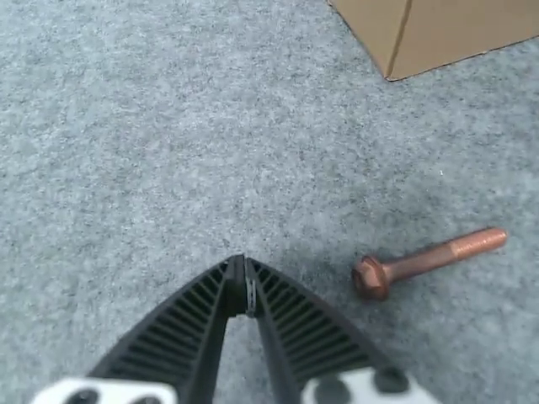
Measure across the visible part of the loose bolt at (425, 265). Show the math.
True span: about 6.1 cm
Opposite edges: (354, 282), (479, 253)
Span in the image = sqrt((479 - 354)^2 + (282 - 253)^2) = 128 px
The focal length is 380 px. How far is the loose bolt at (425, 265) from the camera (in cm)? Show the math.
Depth = focal length * true span / span in the image = 380 * 6.1 / 128 = 18.1 cm
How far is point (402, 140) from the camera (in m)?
0.213
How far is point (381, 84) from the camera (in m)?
0.234
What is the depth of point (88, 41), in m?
0.266
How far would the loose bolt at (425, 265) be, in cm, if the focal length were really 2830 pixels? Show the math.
Depth = focal length * true span / span in the image = 2830 * 6.1 / 128 = 134.9 cm
